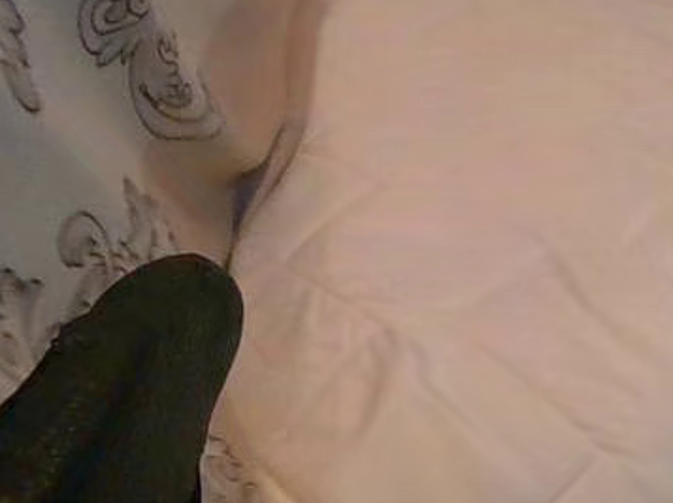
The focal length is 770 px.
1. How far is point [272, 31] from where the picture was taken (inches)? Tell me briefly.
The range from the camera to point [272, 31] is 24.0 in.
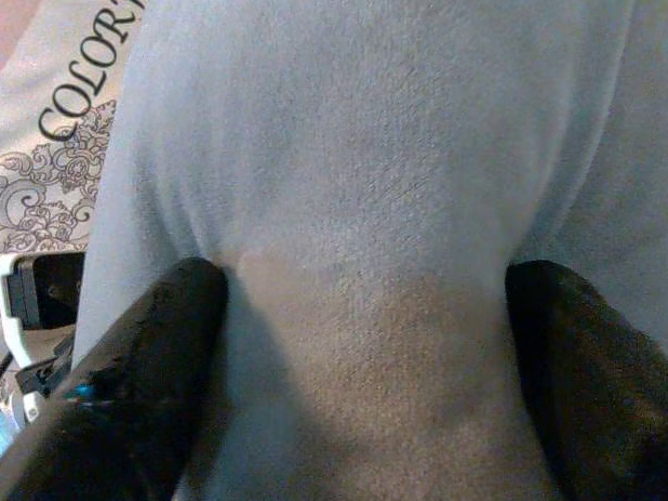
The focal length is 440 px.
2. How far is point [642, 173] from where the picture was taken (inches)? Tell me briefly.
The range from the camera to point [642, 173] is 3.9 in.
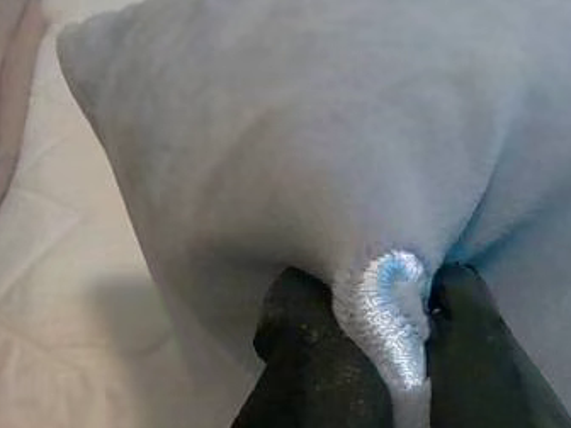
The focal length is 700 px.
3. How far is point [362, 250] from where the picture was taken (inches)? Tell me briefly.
The range from the camera to point [362, 250] is 3.0 in.
